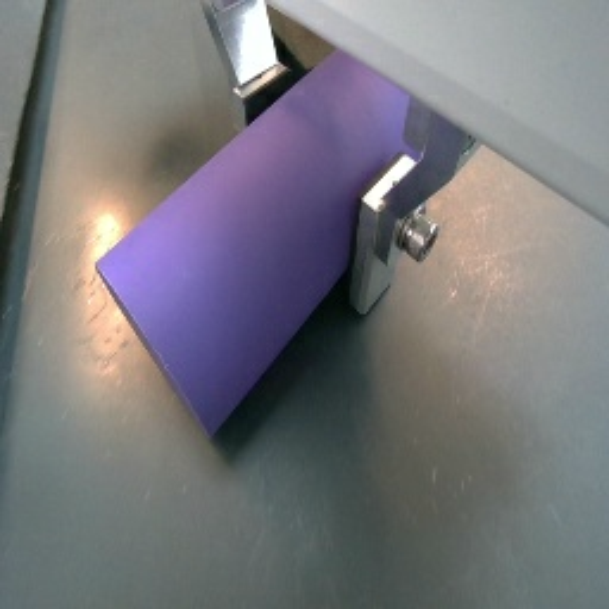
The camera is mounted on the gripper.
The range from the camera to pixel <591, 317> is 131mm.
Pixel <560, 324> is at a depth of 131mm.
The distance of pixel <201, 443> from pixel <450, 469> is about 79mm.
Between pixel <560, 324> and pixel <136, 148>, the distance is 197mm.
